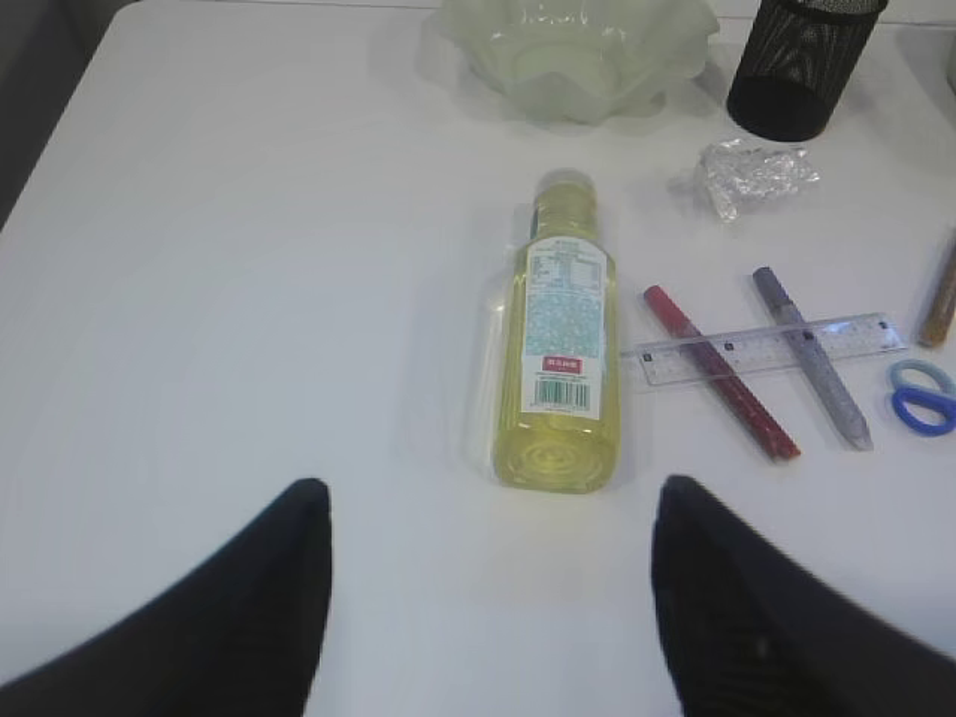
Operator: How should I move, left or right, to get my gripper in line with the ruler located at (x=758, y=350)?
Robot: Horizontally, the ruler located at (x=758, y=350) is offset from the gripper to the right.
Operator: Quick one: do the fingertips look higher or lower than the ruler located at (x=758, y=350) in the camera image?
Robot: In the camera image, the fingertips appear lower than the ruler located at (x=758, y=350).
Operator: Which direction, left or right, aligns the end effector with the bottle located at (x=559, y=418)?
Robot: Aligning the TCP with the bottle located at (x=559, y=418) requires a shift to the right.
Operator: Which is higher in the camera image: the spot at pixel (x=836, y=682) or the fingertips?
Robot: The fingertips are higher in the camera image.
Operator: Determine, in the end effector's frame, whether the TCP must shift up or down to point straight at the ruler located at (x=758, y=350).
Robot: In the gripper's own frame, pointing straight at the ruler located at (x=758, y=350) requires the gripper to move down.
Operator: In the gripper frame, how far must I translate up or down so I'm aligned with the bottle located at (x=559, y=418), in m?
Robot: The up/down move of the end effector in its own frame that lines it up with the bottle located at (x=559, y=418) is 0.09 m down.
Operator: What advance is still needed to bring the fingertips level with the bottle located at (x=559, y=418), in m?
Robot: For the fingertips to be even with the bottle located at (x=559, y=418), the arm must advance 0.20 m.
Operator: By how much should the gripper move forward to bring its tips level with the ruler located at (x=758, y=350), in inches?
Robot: Moving straight along its axis, the tool tip reaches the level of the ruler located at (x=758, y=350) after 12 in.
